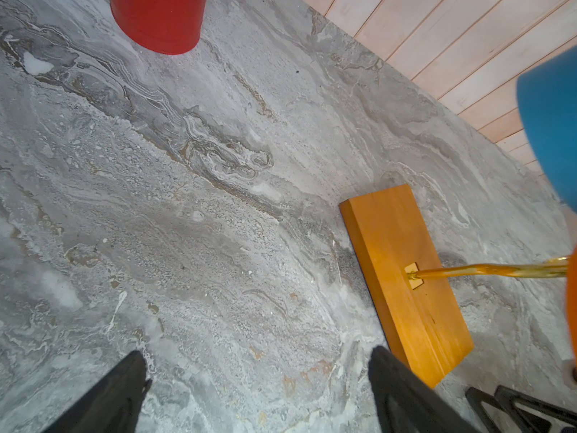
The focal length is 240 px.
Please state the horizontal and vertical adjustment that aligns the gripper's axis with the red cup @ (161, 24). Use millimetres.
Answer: left 87; up 142
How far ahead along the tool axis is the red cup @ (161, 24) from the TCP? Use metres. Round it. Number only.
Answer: 0.23
